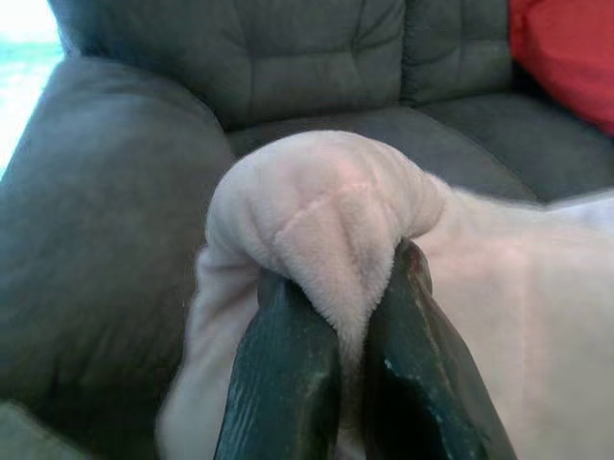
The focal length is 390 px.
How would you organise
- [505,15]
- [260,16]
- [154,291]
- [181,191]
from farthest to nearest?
[505,15] → [260,16] → [181,191] → [154,291]

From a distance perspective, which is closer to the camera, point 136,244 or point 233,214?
point 233,214

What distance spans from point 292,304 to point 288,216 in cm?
1.4

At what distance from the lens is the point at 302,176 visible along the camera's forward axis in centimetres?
6.9

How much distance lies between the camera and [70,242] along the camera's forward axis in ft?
1.016

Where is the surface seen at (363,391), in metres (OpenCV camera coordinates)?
(0.008, 0.026, 0.064)

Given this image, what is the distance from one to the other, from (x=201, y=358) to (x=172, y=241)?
0.769 feet

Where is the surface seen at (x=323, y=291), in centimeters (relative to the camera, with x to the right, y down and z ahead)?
(0.2, 1.0, 6.1)

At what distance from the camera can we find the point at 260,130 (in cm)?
81.7

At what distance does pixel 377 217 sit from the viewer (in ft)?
0.217

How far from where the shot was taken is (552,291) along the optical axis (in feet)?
0.344

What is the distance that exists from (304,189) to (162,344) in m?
0.280

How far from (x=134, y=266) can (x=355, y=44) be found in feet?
2.408

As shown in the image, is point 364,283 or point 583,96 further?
point 583,96

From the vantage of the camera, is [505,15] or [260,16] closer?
[260,16]

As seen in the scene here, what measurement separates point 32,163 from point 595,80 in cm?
101.0

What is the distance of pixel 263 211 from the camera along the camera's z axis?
68 mm

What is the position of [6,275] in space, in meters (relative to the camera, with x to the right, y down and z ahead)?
(-0.230, 0.034, 0.294)

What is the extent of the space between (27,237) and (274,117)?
1.958 feet

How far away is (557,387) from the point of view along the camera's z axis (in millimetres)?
91

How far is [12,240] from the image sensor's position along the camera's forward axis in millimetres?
318

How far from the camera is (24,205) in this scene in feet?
1.141

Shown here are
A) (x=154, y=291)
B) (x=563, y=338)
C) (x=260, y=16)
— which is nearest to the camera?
(x=563, y=338)
